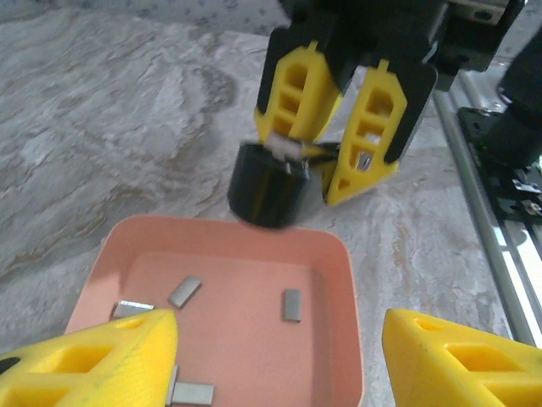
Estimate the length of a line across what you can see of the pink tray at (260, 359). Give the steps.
Actual size: about 11.5 cm
Edges: (212, 383), (225, 222)
Size in the image = sqrt((225 - 212)^2 + (383 - 222)^2) = 162 px
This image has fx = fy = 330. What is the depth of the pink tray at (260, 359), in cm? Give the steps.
Depth = focal length * actual size / size in the image = 330 * 11.5 / 162 = 23.4 cm
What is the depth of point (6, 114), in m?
0.38
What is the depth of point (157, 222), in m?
0.26
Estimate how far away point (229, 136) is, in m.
0.40
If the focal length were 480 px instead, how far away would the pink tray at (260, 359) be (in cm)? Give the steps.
Depth = focal length * actual size / size in the image = 480 * 11.5 / 162 = 34.1 cm
